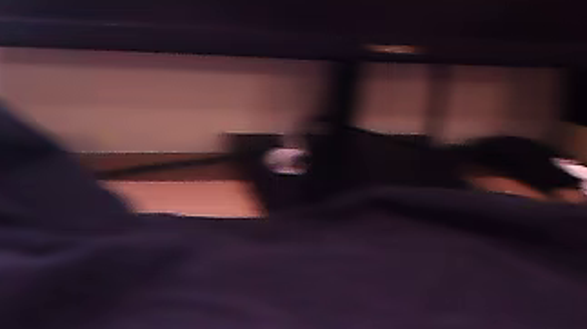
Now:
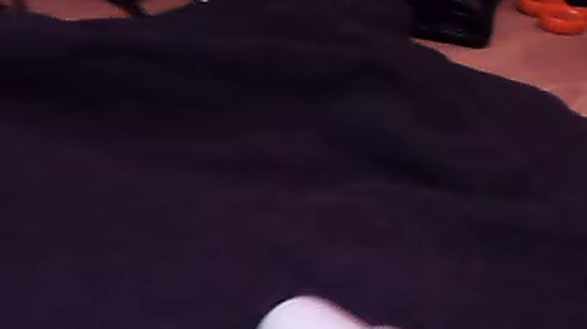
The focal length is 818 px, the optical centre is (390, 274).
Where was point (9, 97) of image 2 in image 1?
[513, 241]
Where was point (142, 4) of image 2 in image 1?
[556, 193]
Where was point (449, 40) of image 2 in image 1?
out of view
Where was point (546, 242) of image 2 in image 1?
out of view
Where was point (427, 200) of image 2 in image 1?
out of view
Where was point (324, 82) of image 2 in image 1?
out of view
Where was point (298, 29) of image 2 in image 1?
out of view
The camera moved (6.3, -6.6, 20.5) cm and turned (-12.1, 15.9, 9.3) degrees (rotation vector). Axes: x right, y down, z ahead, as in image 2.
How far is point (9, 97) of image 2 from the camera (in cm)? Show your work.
Same point in image 1: (513, 241)
Lens distortion: small
With the camera's turn undone = (513, 241) rotated by (12.1, -15.9, -9.3) degrees = (263, 62)
Shift in x = 263 - 9 = 254 px
Pixels from centre = 263 - 390 = -127 px
Depth = (focal length * move right - pixels from centre * move ahead) / shift = (818 * 6.3 - (-127) * 20.5) / 254 = (5153.4 - (-2603.5)) / 254 = 7756.9 / 254 = 30.5 cm
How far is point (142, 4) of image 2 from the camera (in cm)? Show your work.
Same point in image 1: (556, 193)
Lens distortion: small
With the camera's turn undone = (556, 193) rotated by (12.1, -15.9, -9.3) degrees = (299, 6)
Shift in x = 299 - 142 = 157 px
Pixels from centre = 299 - 390 = -91 px
Depth = (focal length * move right - pixels from centre * move ahead) / shift = (818 * 6.3 - (-91) * 20.5) / 157 = (5153.4 - (-1865.5)) / 157 = 7018.9 / 157 = 44.7 cm
